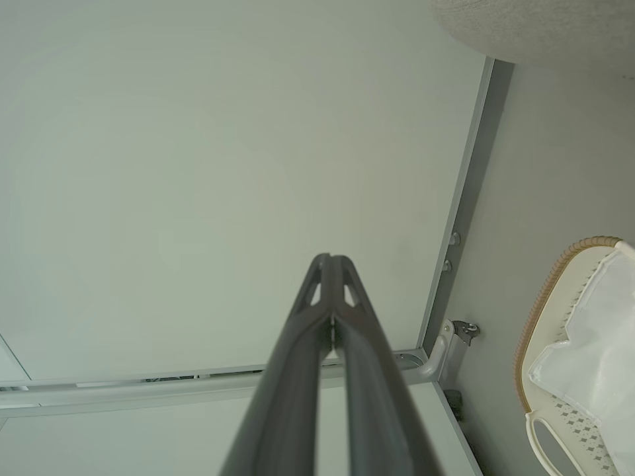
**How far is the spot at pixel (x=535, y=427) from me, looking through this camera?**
18 in

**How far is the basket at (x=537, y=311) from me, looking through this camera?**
17 in

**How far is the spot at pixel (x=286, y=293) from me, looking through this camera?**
34 in

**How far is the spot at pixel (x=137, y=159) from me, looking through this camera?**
27 in

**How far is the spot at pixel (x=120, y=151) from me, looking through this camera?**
26 in

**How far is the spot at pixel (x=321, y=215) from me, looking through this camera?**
30 in

